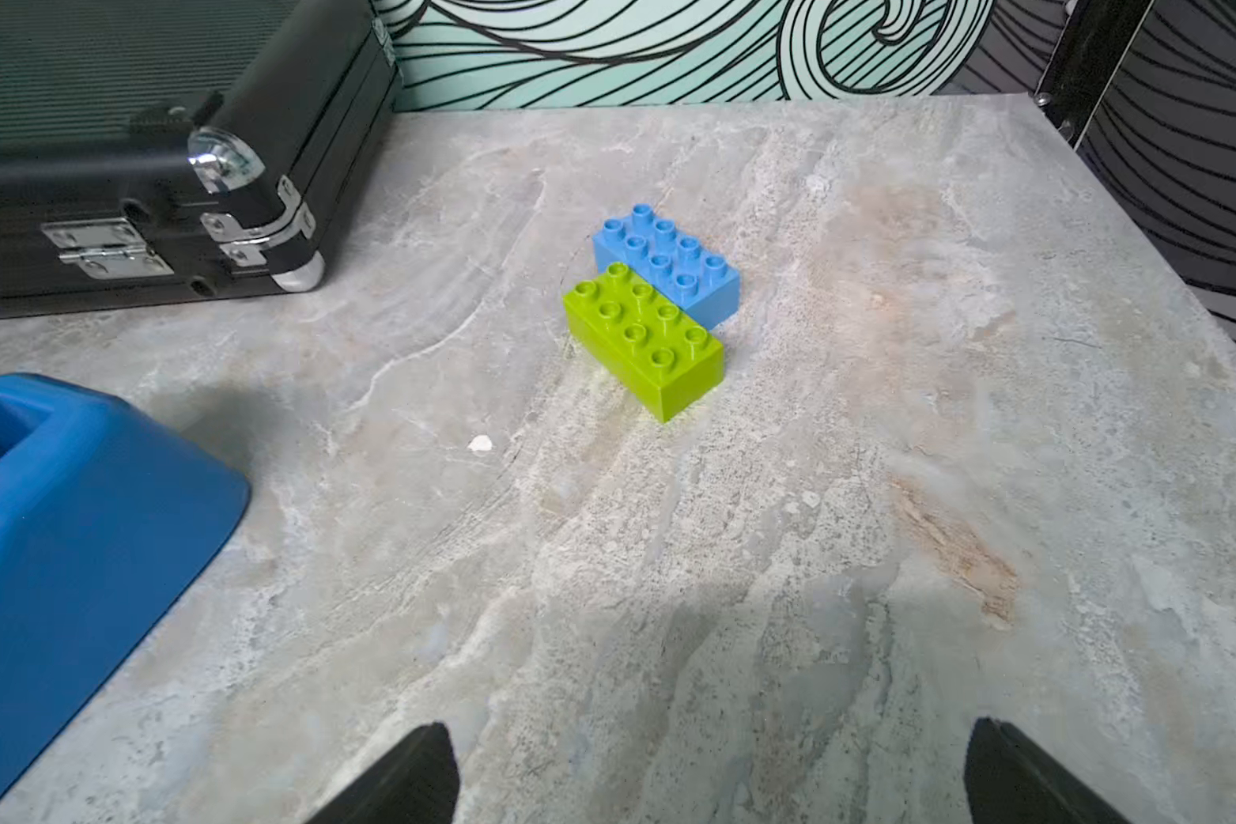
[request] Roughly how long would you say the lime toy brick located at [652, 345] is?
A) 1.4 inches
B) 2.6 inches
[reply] B
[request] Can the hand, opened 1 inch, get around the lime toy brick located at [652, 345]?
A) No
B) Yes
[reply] A
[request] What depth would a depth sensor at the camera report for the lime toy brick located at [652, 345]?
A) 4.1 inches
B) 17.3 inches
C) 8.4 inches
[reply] C
